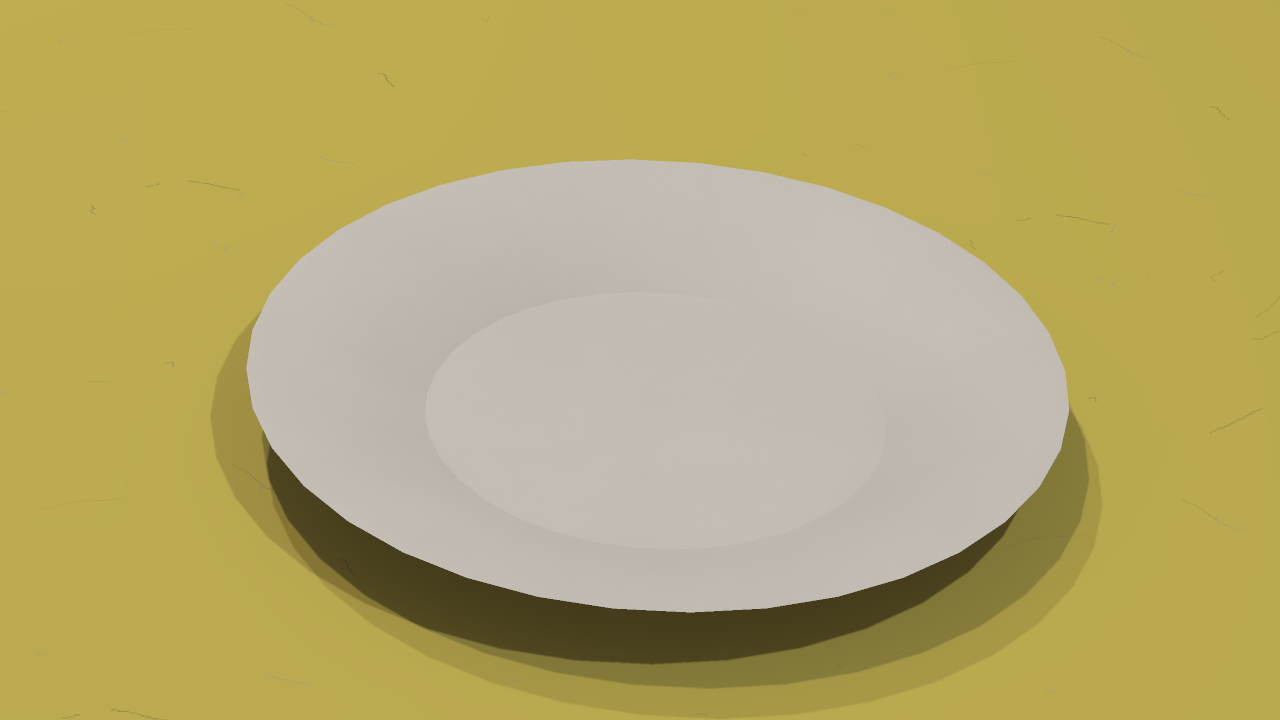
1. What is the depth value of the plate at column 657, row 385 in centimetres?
101.7 cm.
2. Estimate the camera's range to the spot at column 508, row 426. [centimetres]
100.1 cm.
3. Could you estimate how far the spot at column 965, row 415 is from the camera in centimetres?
100.0 cm.
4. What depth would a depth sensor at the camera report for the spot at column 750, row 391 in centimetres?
101.6 cm.
